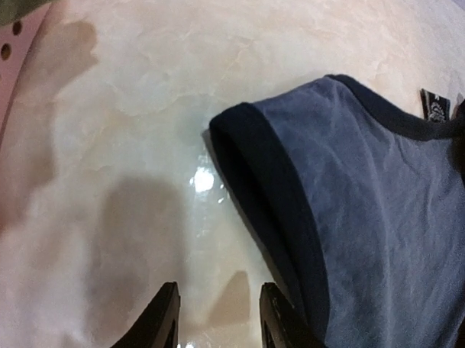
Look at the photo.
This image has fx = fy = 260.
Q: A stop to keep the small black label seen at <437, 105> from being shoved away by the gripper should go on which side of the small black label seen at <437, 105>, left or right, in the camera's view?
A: Right
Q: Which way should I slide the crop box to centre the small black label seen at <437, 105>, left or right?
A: Right
